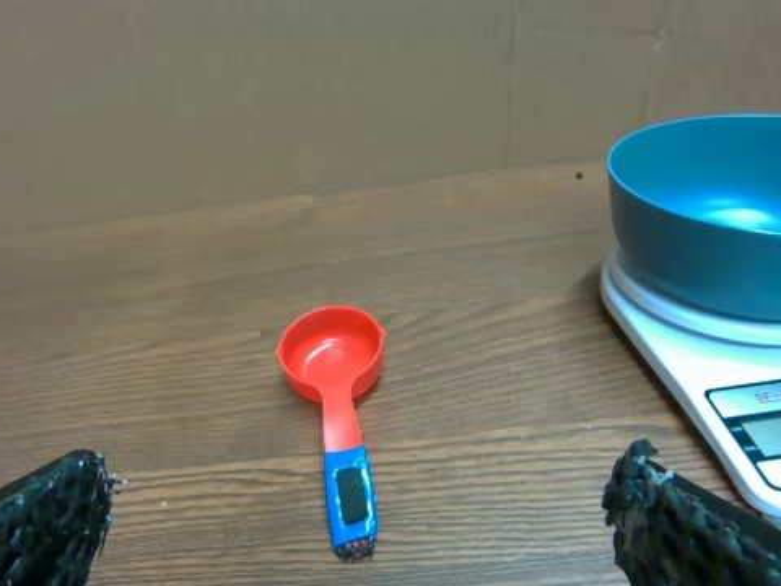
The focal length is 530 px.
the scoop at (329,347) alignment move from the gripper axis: Left by 1 inch, then down by 4 inches.
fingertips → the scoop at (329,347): 10 inches.
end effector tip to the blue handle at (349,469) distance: 7 inches.
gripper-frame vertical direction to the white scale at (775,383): Down.
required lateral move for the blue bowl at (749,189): Right.
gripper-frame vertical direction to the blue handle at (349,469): Down.
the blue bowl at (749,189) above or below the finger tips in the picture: Above.
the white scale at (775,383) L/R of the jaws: Right.
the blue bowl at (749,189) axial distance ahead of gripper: 11 inches.
